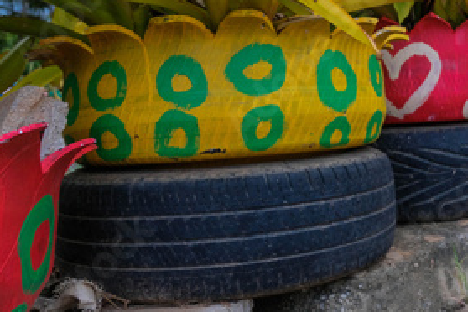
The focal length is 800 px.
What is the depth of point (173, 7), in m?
1.622
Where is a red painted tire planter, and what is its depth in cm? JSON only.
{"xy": [455, 72], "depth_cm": 220.3}
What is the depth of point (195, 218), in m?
1.508
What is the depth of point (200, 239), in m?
1.509
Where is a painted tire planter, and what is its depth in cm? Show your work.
Pixel: (220, 91)
Edges: (66, 91), (381, 88)
Span in pixels = √((381 − 66)² + (91 − 88)²) = 315 px
Physical span ≈ 62.7 cm
Depth = focal length × physical span / span in pixels = 800 × 62.7 / 315 = 159.2 cm
